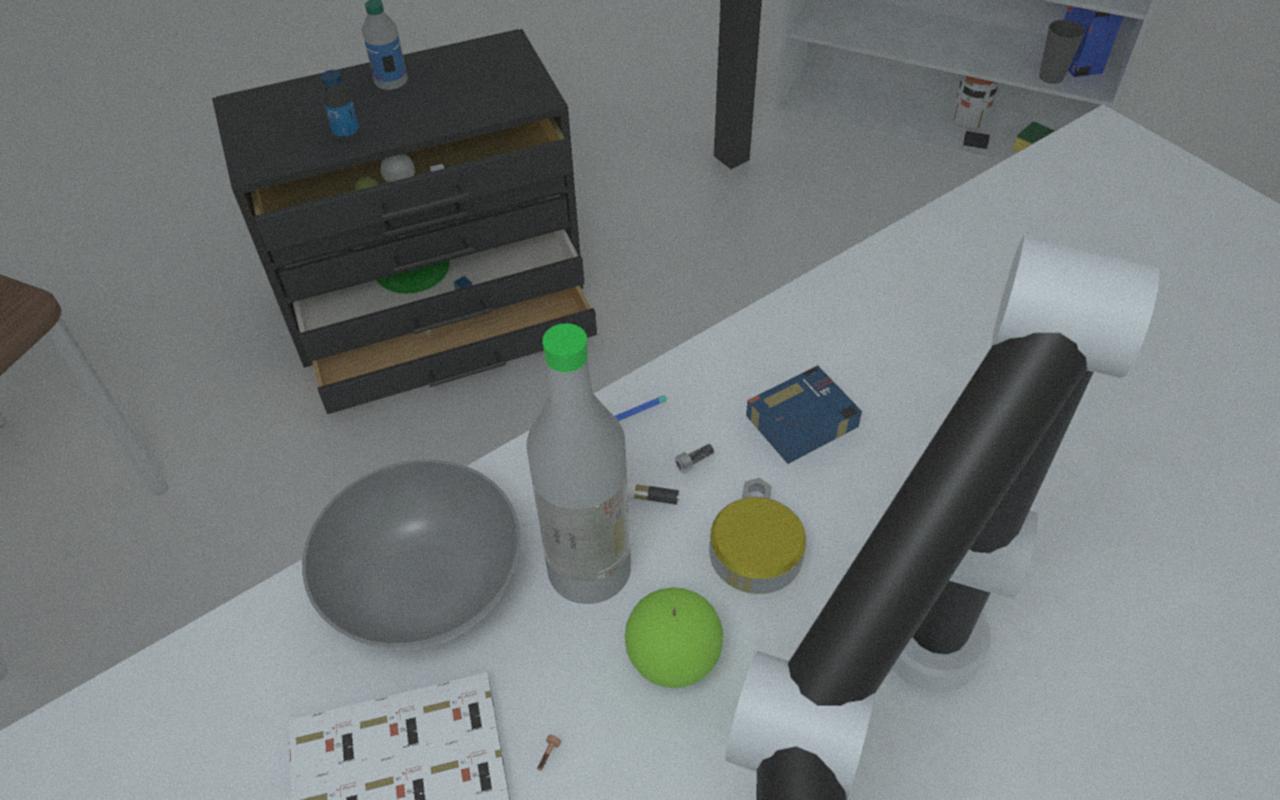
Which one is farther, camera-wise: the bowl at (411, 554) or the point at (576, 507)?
The bowl at (411, 554).
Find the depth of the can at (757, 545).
Approx. 91.8 centimeters.
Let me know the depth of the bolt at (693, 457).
Approx. 100.7 centimeters.
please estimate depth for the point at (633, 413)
Approx. 105.4 centimeters.
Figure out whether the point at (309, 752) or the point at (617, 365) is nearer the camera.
The point at (309, 752).
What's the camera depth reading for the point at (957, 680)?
Approx. 84.9 centimeters.
